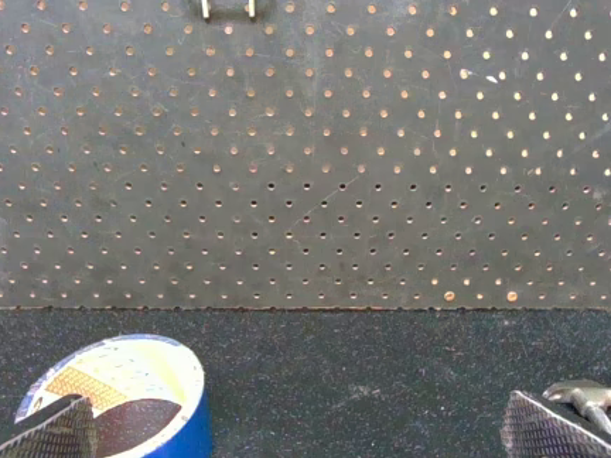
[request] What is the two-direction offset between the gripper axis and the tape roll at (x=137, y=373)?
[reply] left: 0.102 metres / down: 0.122 metres
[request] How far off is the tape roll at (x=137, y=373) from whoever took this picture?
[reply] 0.283 metres
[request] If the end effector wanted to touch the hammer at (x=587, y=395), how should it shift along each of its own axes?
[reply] right: 0.168 metres / down: 0.127 metres / forward: 0.132 metres
